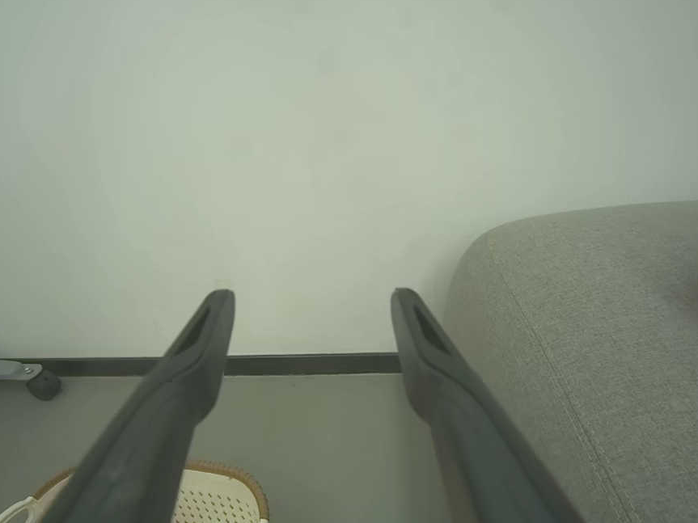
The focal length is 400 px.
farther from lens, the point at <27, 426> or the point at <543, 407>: point at <27, 426>
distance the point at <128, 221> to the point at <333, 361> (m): 0.423
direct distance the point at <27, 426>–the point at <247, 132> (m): 0.696
